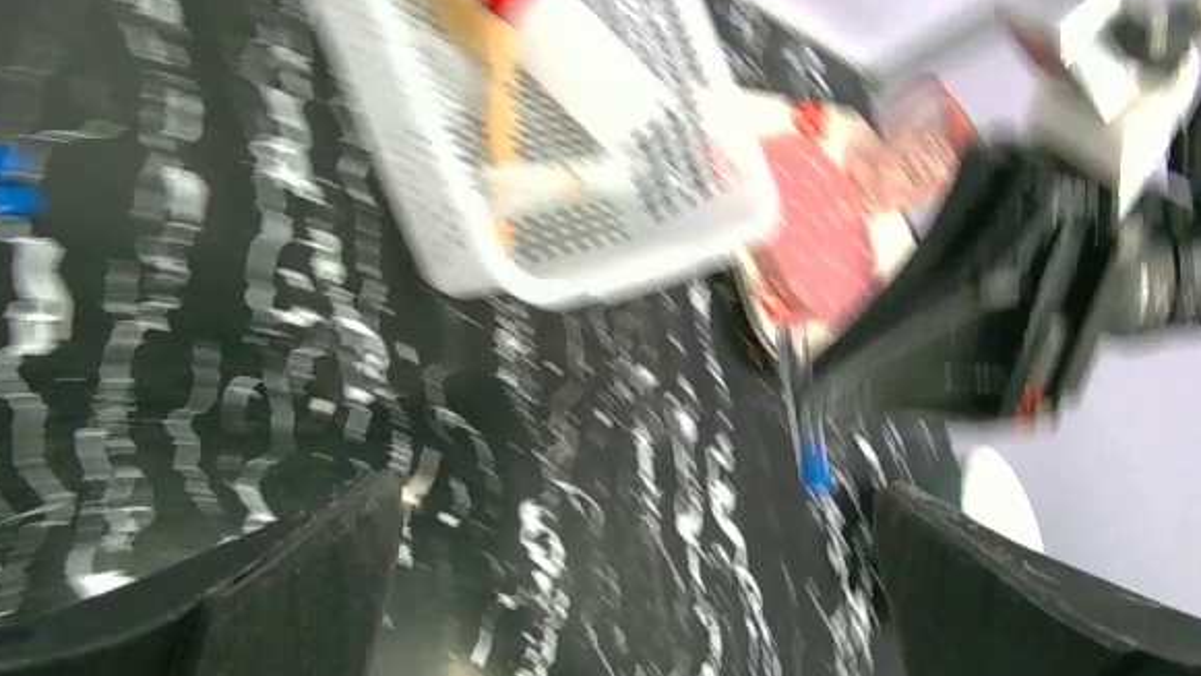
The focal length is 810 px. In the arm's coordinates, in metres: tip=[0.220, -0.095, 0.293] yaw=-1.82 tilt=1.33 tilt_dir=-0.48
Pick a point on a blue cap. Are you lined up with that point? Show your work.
Blue cap: at (15, 201)
Spot straight below the gripper: (185, 603)
Gap right in the image ≈ -0.098 m
Gap up in the image ≈ 0.156 m
Image right, in the arm's axes = (cos(yaw), sin(yaw)) = (cos(-1.82), sin(-1.82)) = (-0.247, -0.969)
Image up, in the arm's axes = (-sin(yaw), cos(yaw)) = (0.969, -0.247)
Move = gap right × image right + gap up × image up = -0.098 × (-0.247, -0.969) + 0.156 × (0.969, -0.247) = (0.175, 0.056) m
Target = tip + move = (0.220, -0.095) + (0.175, 0.056) = (0.395, -0.039) m
Distance to move = √(0.175² + 0.056²) = 0.184 m
Lined up (within 0.02 m)? 0.184 ≥ 0.02, so no
